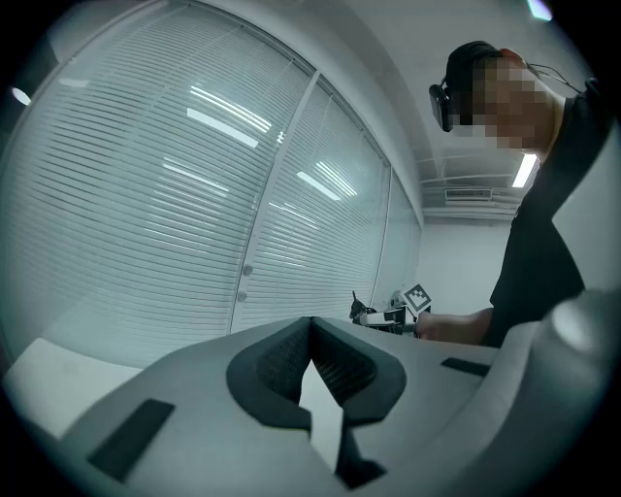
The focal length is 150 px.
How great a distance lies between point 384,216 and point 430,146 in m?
2.13

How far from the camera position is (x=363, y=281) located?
116.9cm

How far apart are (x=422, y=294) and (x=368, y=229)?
34.47 inches

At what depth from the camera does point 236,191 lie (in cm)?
48.0

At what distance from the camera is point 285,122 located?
56.8 cm

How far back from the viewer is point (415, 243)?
2593mm

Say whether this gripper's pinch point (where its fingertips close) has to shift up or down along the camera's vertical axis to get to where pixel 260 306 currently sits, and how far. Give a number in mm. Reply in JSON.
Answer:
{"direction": "down", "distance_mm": 193}

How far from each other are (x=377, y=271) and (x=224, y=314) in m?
1.30

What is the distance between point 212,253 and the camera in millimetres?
443

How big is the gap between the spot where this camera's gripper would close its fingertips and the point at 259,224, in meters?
0.50

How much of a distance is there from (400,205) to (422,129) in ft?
5.14

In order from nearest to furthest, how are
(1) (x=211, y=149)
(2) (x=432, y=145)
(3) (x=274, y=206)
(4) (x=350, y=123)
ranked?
(1) (x=211, y=149) → (3) (x=274, y=206) → (4) (x=350, y=123) → (2) (x=432, y=145)

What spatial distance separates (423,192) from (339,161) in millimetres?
3484

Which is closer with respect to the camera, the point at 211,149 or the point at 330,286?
the point at 211,149

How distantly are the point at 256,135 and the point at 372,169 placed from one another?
1042mm

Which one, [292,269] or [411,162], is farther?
[411,162]

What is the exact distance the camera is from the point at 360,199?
1041 millimetres

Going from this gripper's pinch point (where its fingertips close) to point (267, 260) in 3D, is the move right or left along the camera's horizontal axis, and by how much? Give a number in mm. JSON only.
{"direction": "left", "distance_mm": 187}

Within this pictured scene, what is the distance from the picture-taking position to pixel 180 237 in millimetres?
371

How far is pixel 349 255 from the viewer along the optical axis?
99.3cm

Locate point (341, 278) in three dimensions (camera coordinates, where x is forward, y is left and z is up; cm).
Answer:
(94.9, -20.0, -20.2)

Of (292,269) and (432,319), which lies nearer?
(432,319)

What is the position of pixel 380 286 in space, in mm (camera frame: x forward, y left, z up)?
(1439, -740, -416)

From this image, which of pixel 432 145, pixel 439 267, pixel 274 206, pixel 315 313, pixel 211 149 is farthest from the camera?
pixel 439 267

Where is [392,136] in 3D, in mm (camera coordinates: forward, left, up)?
(1448, -1031, 1411)

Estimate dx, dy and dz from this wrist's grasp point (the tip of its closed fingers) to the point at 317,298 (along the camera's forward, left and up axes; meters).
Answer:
(0.705, -0.031, -0.239)

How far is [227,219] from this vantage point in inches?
18.51
